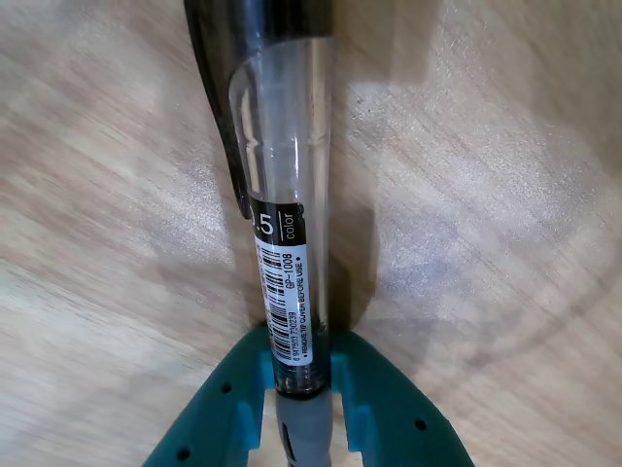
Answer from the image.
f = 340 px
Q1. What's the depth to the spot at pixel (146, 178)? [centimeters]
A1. Estimated at 10.8 centimeters.

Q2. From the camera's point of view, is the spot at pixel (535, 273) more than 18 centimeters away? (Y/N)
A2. N.

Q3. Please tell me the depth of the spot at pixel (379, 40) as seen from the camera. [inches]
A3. The camera is 3.5 inches from the spot at pixel (379, 40).

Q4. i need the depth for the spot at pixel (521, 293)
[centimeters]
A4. Maybe 11.5 centimeters.

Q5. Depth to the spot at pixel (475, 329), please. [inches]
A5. The camera is 4.9 inches from the spot at pixel (475, 329).

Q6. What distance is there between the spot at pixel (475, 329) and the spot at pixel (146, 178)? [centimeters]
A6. ~12.6 centimeters

